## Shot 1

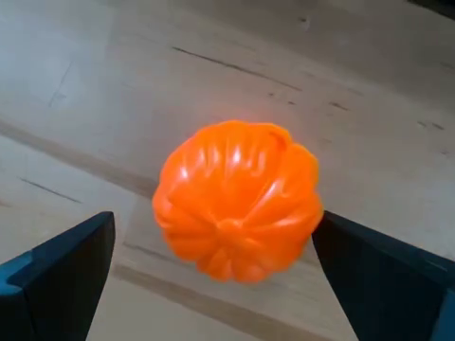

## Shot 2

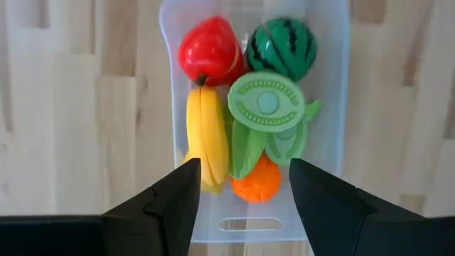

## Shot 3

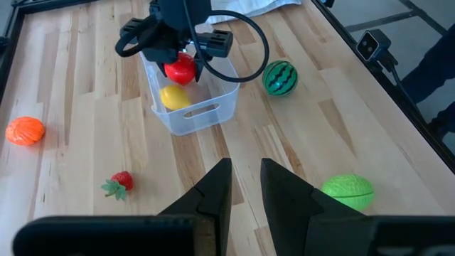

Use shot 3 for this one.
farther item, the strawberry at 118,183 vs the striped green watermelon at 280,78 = the striped green watermelon
